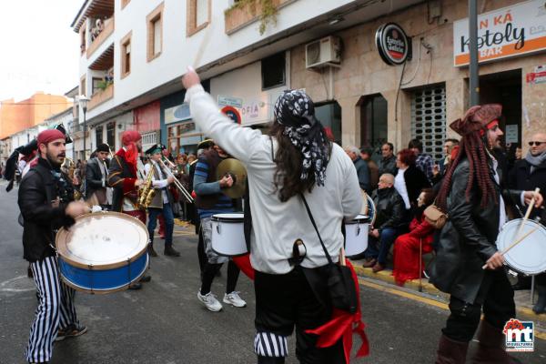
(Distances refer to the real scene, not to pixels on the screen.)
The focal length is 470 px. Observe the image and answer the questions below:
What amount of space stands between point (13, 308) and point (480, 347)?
15.3 ft

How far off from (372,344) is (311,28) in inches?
353

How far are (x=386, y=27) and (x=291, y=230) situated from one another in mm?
7939

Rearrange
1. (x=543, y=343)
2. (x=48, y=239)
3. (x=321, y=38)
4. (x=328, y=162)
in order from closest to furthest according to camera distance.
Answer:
(x=328, y=162)
(x=48, y=239)
(x=543, y=343)
(x=321, y=38)

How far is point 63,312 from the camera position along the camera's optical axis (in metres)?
4.09

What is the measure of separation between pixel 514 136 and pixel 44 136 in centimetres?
852

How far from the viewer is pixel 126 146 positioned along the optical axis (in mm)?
6504

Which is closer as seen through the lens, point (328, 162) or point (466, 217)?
point (328, 162)

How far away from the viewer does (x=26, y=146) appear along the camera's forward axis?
4.30 metres

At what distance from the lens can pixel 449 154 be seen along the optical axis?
7348mm

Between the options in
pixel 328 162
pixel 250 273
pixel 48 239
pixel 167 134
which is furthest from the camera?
pixel 167 134

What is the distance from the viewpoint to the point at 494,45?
821cm

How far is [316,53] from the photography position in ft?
38.6

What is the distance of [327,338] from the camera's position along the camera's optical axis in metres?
2.41

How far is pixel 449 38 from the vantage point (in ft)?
29.7

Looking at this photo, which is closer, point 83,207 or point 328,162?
point 328,162

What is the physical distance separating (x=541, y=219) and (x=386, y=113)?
627 cm

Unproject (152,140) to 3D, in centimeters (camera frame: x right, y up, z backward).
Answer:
(-589, 202, -2298)

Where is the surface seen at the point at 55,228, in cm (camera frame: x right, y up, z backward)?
(-170, -37, -368)

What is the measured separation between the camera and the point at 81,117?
123 ft

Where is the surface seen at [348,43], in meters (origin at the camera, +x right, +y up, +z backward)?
(1.80, 3.33, -11.30)

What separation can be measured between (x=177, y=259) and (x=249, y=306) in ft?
9.37

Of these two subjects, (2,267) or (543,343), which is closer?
(543,343)
